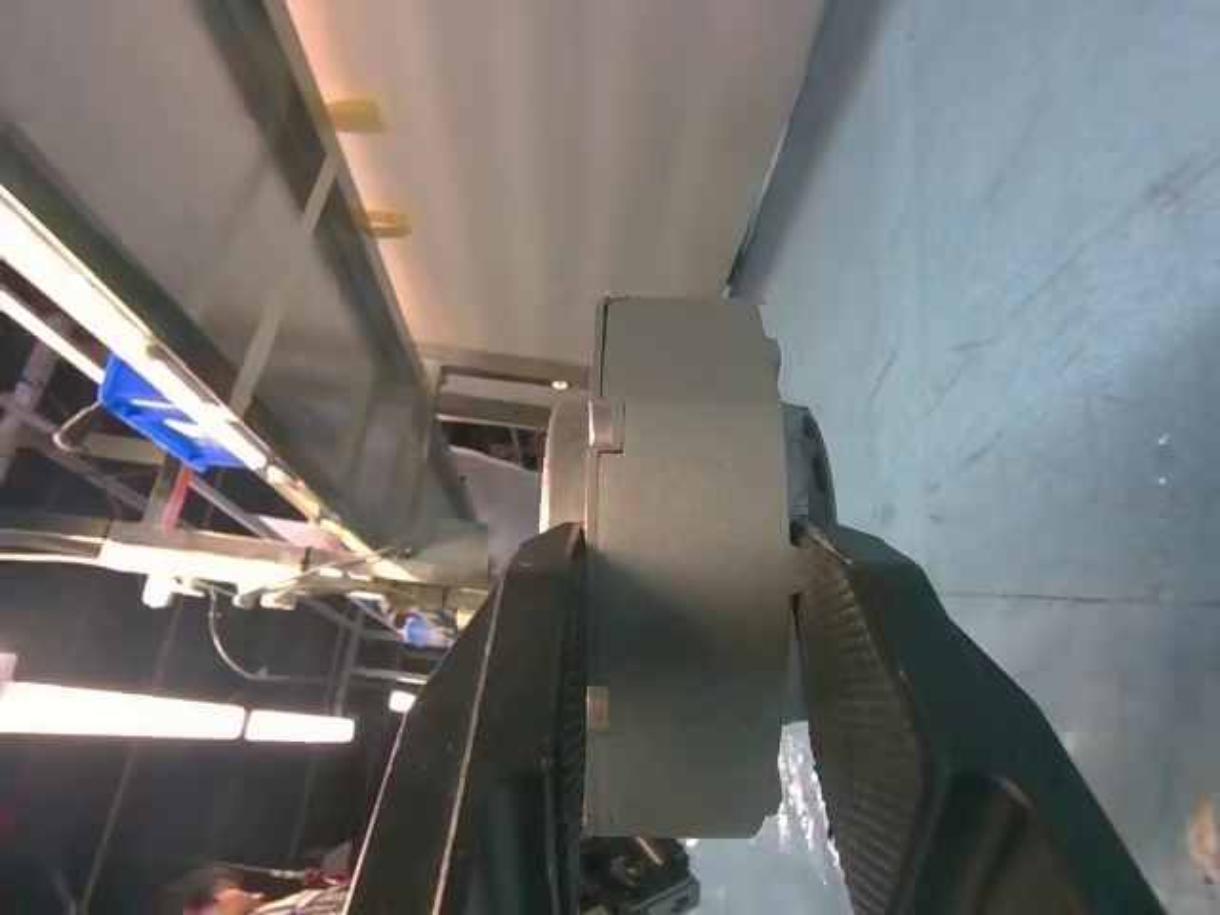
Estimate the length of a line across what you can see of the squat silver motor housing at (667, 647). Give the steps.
Real span ≈ 7.7 cm
Opposite edges: (667, 300), (667, 835)
Span in pixels = 835 - 300 = 535 px
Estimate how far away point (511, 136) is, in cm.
74.5
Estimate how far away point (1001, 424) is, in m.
0.23
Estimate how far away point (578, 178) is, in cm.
78.6
